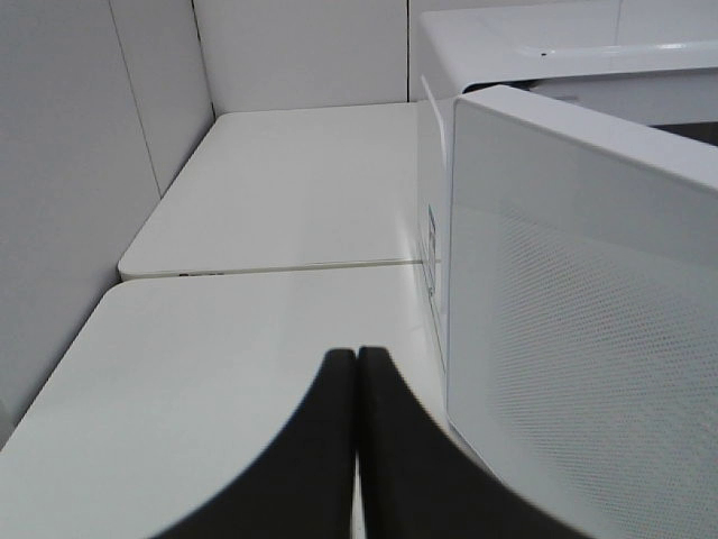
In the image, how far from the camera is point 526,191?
25.7 centimetres

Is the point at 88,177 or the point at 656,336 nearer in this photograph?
the point at 656,336

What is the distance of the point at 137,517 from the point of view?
1.188 ft

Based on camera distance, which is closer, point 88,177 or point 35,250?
point 35,250

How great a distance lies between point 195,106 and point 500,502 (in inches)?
37.95

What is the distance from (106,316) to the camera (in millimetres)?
552

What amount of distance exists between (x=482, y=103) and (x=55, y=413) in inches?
15.95

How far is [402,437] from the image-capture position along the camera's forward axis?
0.082 metres

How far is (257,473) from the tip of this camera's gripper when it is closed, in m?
0.050

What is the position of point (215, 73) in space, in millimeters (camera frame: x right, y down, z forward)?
(-259, -315, 1022)

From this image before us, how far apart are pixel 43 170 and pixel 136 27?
0.304 metres

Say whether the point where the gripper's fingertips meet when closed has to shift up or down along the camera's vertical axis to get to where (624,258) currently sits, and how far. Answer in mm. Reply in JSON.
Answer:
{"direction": "up", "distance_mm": 26}

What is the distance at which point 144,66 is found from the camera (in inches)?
28.96

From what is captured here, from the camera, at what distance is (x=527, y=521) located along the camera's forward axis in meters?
0.060

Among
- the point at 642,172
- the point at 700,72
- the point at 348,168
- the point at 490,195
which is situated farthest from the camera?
the point at 348,168

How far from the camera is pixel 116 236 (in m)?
0.629

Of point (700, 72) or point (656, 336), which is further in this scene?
point (700, 72)

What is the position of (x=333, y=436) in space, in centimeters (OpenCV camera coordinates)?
(-0.3, 2.8, 8.2)

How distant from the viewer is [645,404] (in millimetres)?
227

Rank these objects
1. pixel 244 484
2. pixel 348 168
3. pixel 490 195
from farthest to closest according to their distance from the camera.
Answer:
pixel 348 168 → pixel 490 195 → pixel 244 484

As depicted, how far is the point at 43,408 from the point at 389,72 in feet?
2.543

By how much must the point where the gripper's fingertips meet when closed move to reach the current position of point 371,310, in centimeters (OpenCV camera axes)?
(1.4, 3.0, 40.0)

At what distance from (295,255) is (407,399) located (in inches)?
20.71

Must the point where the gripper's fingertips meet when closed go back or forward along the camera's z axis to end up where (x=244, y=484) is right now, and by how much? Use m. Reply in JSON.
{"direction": "back", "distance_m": 0.051}

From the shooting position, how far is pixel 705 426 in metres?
0.204

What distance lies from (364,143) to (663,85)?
586 mm

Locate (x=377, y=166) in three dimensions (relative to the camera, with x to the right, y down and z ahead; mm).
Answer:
(30, -113, 795)
